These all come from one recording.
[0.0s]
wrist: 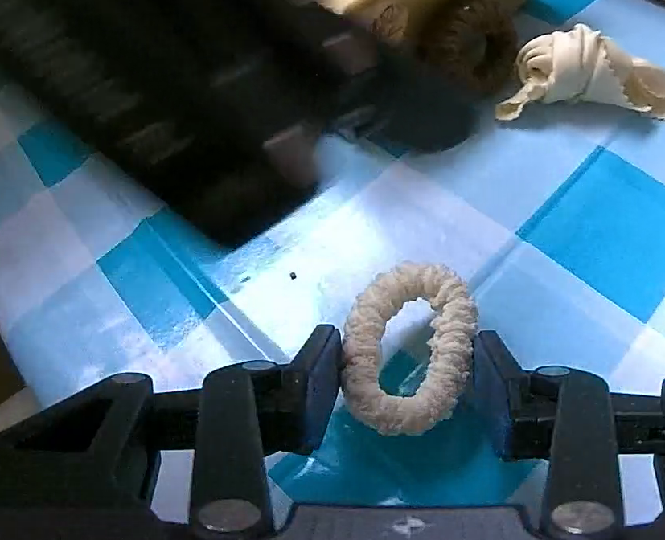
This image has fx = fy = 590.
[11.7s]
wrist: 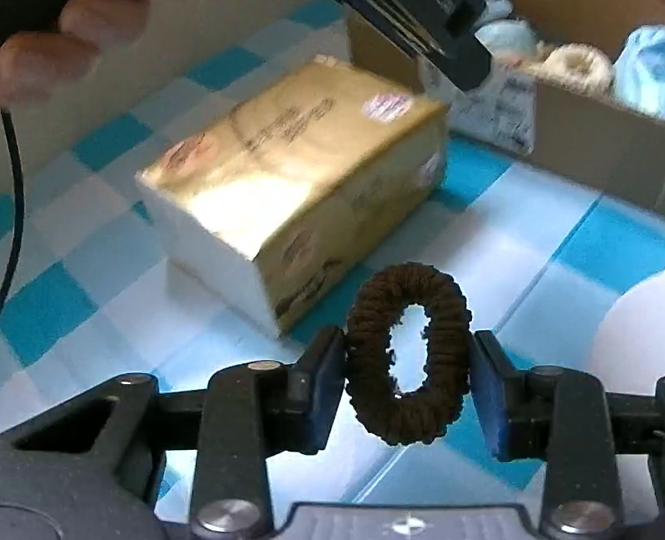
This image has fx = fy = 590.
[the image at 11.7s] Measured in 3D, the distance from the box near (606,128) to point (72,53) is 25.3 cm.
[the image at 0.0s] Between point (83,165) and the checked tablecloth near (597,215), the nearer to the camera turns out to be the checked tablecloth near (597,215).
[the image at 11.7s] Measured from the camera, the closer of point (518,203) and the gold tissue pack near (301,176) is the gold tissue pack near (301,176).
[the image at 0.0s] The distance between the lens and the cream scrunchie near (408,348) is 18.5 cm.
